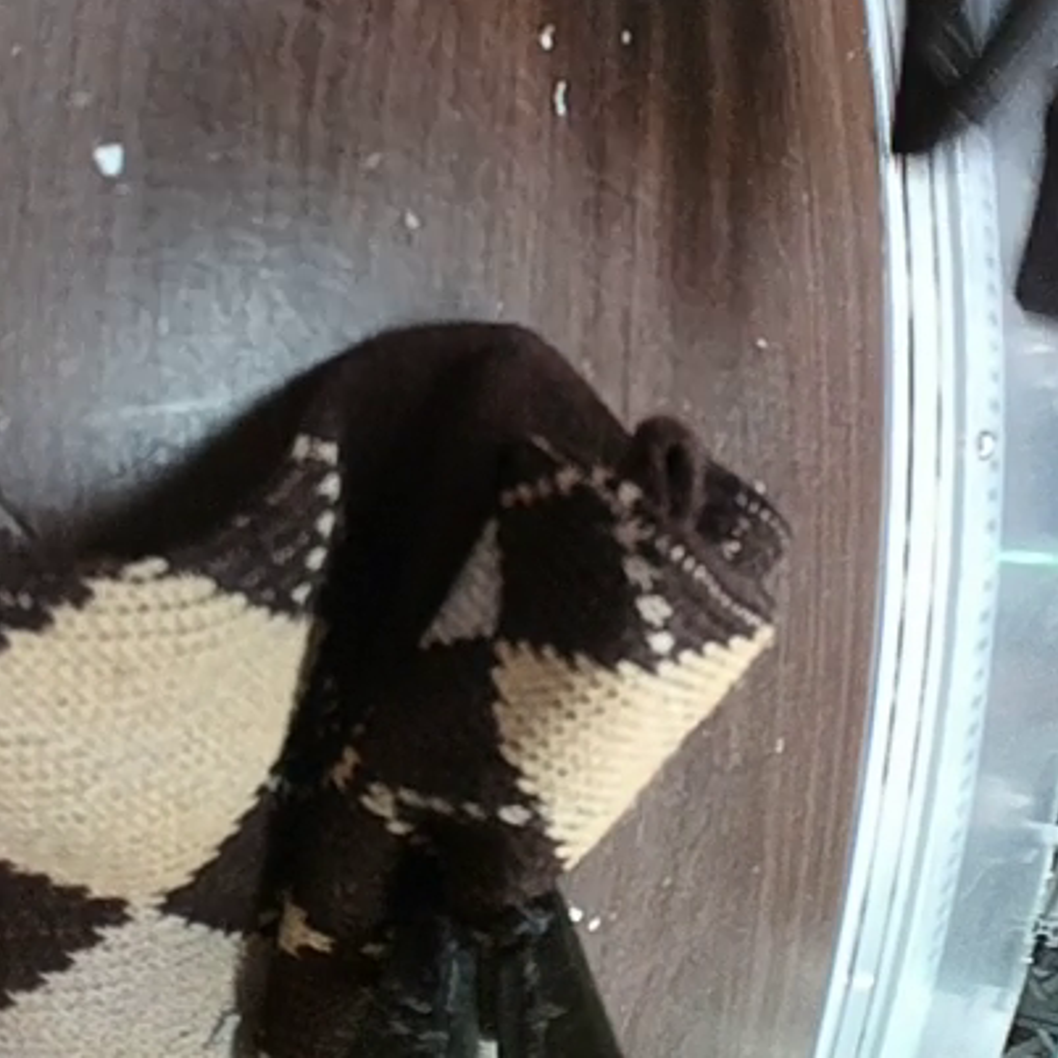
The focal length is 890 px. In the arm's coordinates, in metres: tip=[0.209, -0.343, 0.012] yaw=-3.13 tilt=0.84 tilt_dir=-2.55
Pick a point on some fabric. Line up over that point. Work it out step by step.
Fabric: at (156, 801)
Spot straight below the gripper: (412, 874)
Gap right in the image ≈ -0.037 m
Gap up in the image ≈ 0.022 m
Image right, in the arm's axes = (cos(yaw), sin(yaw)) = (cos(-3.13), sin(-3.13)) = (-1.000, -0.012)
Image up, in the arm's axes = (-sin(yaw), cos(yaw)) = (0.012, -1.000)
Move = gap right * image right + gap up * image up = -0.037 * (-1.000, -0.012) + 0.022 * (0.012, -1.000) = (0.037, -0.022) m
New position = tip + move = (0.209, -0.343) + (0.037, -0.022) = (0.246, -0.365) m
Distance to move = sqrt(0.037^2 + (-0.022)^2) = 0.043 m
Lined up already (within 0.02 m)? 0.043 >= 0.02, so no
